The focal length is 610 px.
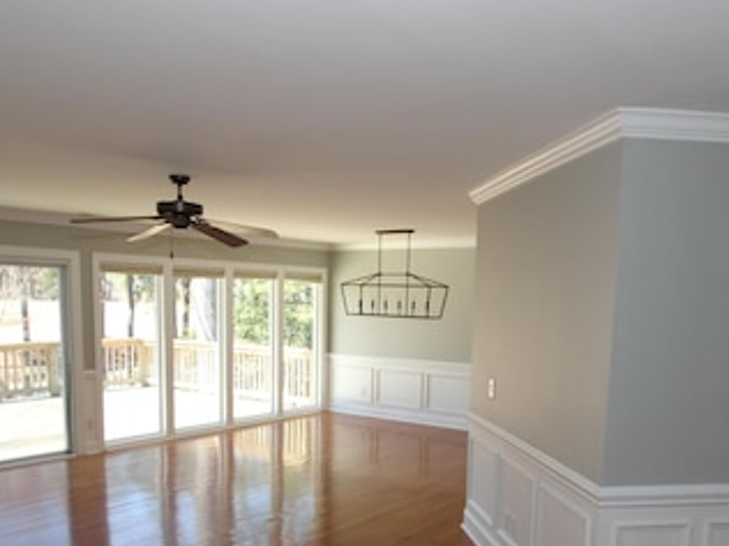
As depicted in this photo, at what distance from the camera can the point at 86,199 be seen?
5.17 metres

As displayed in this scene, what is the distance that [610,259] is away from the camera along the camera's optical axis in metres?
2.63

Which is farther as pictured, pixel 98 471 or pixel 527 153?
pixel 98 471

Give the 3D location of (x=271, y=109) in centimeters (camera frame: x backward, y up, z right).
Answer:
(-256, 63, -36)

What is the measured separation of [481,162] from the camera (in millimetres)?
3438

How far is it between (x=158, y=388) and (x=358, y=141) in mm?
5036

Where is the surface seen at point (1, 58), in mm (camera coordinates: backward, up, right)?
(-2097, 661, -1144)

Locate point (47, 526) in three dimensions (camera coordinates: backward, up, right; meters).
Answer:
(-4.33, -1.84, -2.28)

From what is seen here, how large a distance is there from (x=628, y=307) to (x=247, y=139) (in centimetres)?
191

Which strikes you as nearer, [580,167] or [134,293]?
[580,167]

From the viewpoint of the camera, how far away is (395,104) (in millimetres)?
2454

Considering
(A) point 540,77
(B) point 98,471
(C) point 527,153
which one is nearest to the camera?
(A) point 540,77

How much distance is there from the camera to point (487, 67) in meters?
2.04

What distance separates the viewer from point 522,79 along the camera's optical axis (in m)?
2.15

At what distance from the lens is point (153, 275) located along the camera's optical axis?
23.1ft

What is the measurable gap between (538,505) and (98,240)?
5212 millimetres

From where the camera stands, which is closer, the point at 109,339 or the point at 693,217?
the point at 693,217

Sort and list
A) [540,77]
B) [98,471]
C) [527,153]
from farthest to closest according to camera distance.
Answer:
1. [98,471]
2. [527,153]
3. [540,77]

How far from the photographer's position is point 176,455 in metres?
6.36

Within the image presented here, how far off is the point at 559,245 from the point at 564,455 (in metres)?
1.05

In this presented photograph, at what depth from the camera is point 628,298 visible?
8.50ft

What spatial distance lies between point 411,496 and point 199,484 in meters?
1.89

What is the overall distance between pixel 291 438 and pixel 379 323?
2.20 meters
